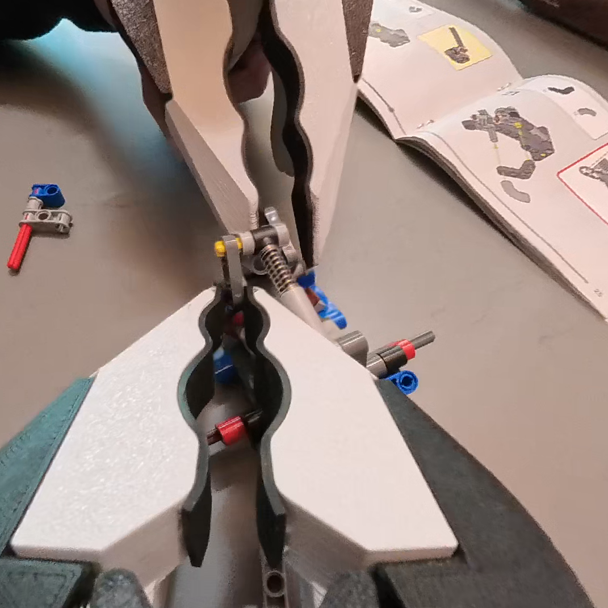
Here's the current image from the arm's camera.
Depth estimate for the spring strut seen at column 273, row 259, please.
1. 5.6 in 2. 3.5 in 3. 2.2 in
1
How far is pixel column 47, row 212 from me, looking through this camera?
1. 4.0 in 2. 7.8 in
2
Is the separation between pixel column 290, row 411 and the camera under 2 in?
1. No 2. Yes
1
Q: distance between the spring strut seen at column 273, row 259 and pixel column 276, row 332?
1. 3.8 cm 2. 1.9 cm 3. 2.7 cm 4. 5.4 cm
1
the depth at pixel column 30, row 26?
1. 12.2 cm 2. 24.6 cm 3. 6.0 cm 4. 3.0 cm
2
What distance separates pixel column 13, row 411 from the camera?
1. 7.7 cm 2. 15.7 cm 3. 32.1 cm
2
